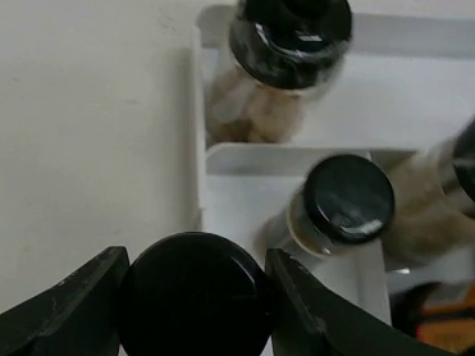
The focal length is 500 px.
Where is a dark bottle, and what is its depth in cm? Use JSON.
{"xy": [286, 46], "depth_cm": 22.8}
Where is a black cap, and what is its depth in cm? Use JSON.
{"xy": [347, 194], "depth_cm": 21.1}
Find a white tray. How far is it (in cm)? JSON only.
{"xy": [419, 76], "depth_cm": 36.4}
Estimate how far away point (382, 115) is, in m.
0.351
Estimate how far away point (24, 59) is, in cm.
33.3
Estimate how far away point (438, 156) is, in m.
0.252
